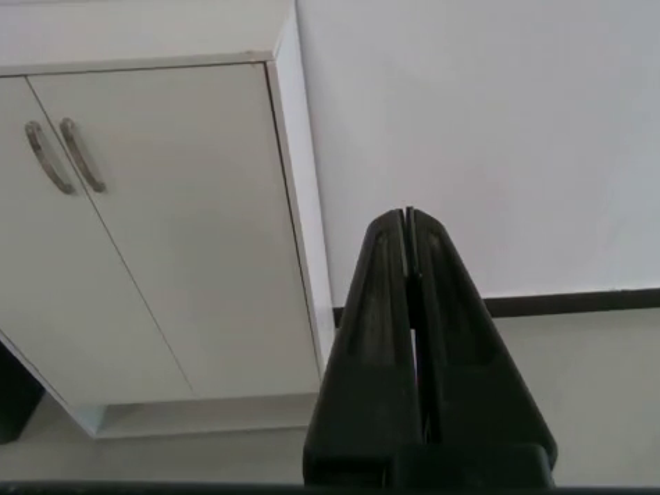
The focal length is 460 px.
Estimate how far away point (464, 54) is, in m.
0.897
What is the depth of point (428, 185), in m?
1.110
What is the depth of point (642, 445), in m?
1.088
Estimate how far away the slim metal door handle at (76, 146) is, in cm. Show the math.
Physical span ≈ 11.0 cm
Endpoints: (64, 120), (99, 193)
Span in pixels = √((99 - 64)² + (193 - 120)²) = 81 px
Distance = focal length × physical span / span in pixels = 460 × 11.0 / 81 = 62.5 cm
